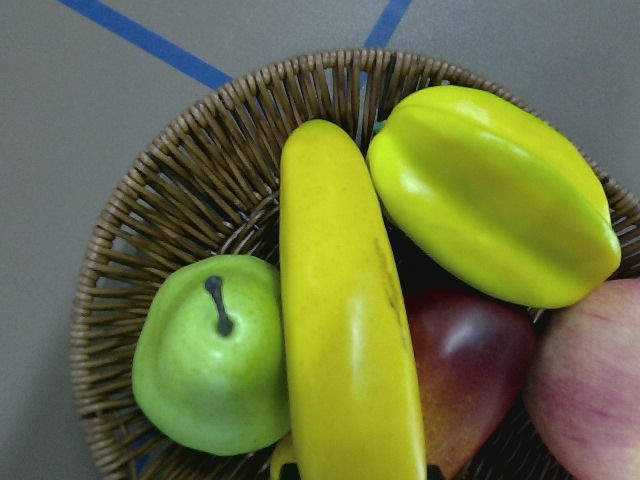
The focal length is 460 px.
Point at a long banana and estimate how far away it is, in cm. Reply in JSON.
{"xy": [354, 394], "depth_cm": 11.9}
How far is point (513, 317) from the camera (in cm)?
17.2
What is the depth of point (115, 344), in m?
0.193
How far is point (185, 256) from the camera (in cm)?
21.0
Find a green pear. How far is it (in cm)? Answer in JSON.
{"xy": [210, 374], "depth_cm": 14.5}
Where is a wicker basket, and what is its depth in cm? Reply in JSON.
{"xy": [196, 195], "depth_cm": 20.9}
